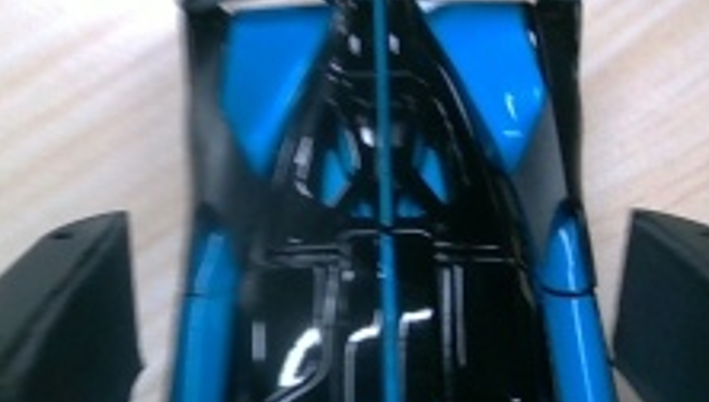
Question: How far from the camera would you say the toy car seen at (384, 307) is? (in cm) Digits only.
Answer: 8.3

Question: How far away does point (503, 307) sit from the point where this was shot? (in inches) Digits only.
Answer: 3.4

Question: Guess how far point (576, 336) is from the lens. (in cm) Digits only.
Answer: 8.9

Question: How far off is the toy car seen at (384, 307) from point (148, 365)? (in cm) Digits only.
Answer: 5.7

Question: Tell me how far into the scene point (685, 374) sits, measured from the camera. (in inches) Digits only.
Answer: 3.2

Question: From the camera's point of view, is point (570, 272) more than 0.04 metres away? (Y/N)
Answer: Y

